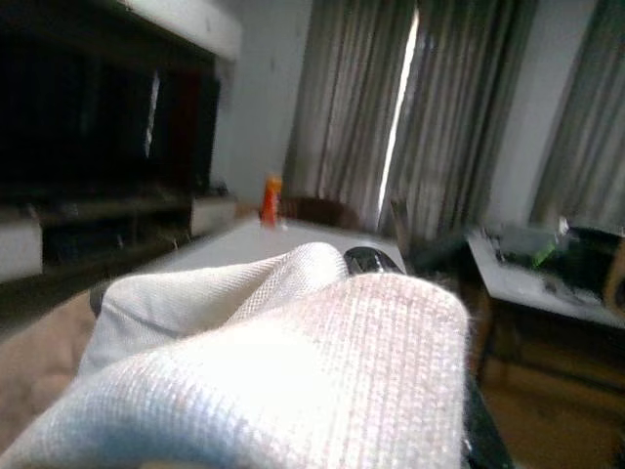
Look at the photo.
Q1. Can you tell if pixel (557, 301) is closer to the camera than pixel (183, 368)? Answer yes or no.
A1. no

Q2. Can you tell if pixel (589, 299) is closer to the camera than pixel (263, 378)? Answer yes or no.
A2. no

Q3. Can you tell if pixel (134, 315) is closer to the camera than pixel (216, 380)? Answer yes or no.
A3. no

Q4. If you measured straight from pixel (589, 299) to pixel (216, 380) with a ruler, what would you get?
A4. roughly 142.8 cm

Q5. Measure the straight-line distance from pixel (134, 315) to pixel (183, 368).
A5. Straight line: 6.8 cm.

